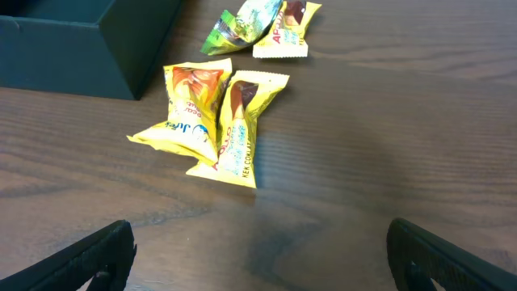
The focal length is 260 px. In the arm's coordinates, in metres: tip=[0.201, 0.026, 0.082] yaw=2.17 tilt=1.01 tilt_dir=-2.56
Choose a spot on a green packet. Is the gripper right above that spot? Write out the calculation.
Green packet: pixel (237, 31)
Where the gripper would land: (252, 275)
Gap right in the picture ≈ -0.019 m
Gap up in the picture ≈ 0.212 m
Picture right, in the arm's axes = (cos(yaw), sin(yaw)) = (cos(2.17), sin(2.17)) = (-0.564, 0.826)
Picture up, in the arm's axes = (-sin(yaw), cos(yaw)) = (-0.826, -0.564)
Move = gap right × picture right + gap up × picture up = -0.019 × (-0.564, 0.826) + 0.212 × (-0.826, -0.564) = (-0.164, -0.135) m
Target = tip + move = (0.201, 0.026) + (-0.164, -0.135) = (0.037, -0.109) m
Distance to move = √((-0.164)² + (-0.135)²) = 0.212 m
Lined up (within 0.02 m)? 0.212 ≥ 0.02, so no
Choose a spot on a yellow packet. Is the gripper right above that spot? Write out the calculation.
Yellow packet: pixel (255, 86)
Where the gripper would land: (252, 275)
Gap right in the picture ≈ 0.000 m
Gap up in the picture ≈ 0.140 m
Picture right, in the arm's axes = (cos(yaw), sin(yaw)) = (cos(2.17), sin(2.17)) = (-0.564, 0.826)
Picture up, in the arm's axes = (-sin(yaw), cos(yaw)) = (-0.826, -0.564)
Move = gap right × picture right + gap up × picture up = 0.000 × (-0.564, 0.826) + 0.140 × (-0.826, -0.564) = (-0.116, -0.079) m
Target = tip + move = (0.201, 0.026) + (-0.116, -0.079) = (0.085, -0.053) m
Distance to move = √((-0.116)² + (-0.079)²) = 0.140 m
Lined up (within 0.02 m)? 0.140 ≥ 0.02, so no
